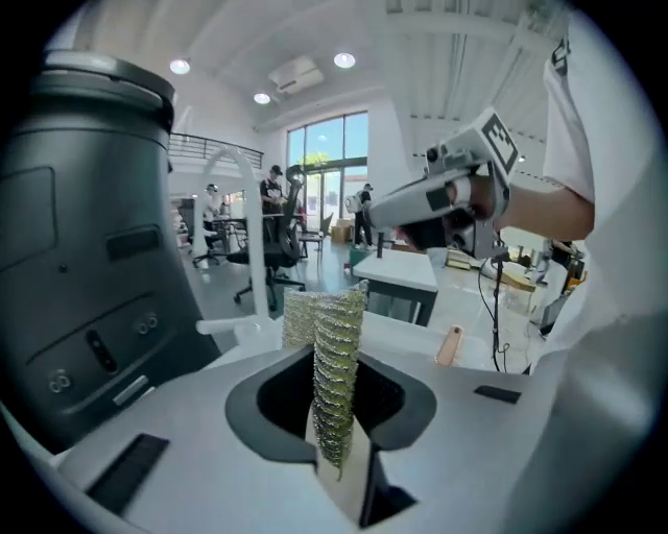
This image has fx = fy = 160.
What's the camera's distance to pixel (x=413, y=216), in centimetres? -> 13.1 centimetres
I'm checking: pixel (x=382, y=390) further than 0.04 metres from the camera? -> yep
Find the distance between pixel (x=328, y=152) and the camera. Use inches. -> 184.9 inches
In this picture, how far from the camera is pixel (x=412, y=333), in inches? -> 12.8 inches
